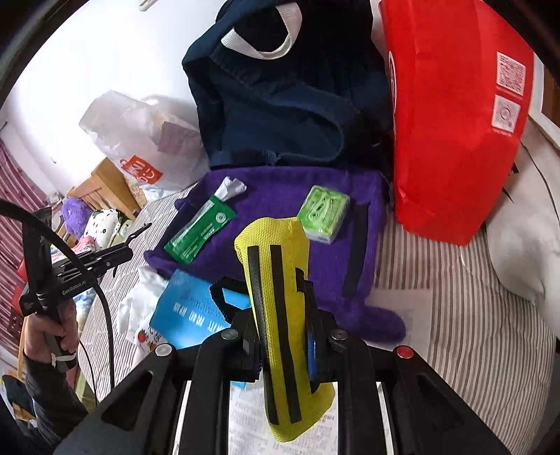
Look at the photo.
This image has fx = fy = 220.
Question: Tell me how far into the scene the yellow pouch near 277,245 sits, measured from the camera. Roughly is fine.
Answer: 3 inches.

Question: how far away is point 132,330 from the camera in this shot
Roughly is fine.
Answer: 10 inches.

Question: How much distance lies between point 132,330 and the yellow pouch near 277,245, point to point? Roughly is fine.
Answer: 13 inches.

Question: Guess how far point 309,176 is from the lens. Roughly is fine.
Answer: 13 inches.

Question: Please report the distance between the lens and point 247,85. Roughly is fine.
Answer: 10 inches.

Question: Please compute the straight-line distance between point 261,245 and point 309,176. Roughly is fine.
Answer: 10 inches.

